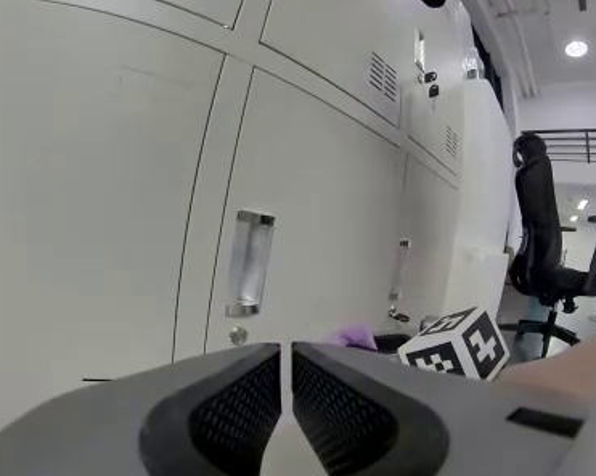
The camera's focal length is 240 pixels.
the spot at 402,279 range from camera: 0.423 m
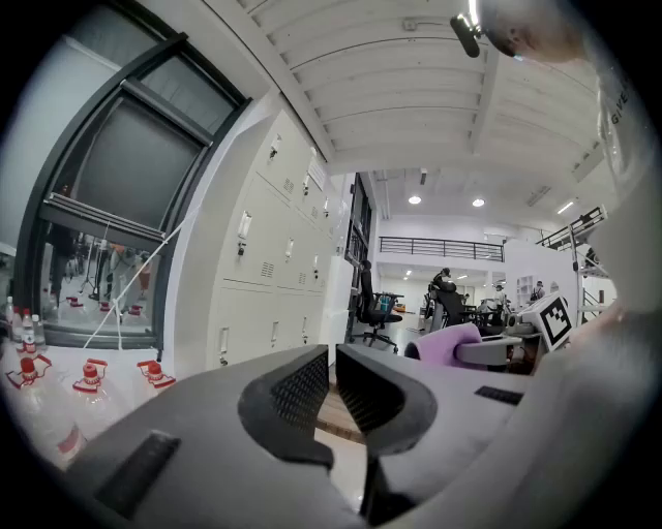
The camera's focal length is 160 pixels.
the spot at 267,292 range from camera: 0.703 m
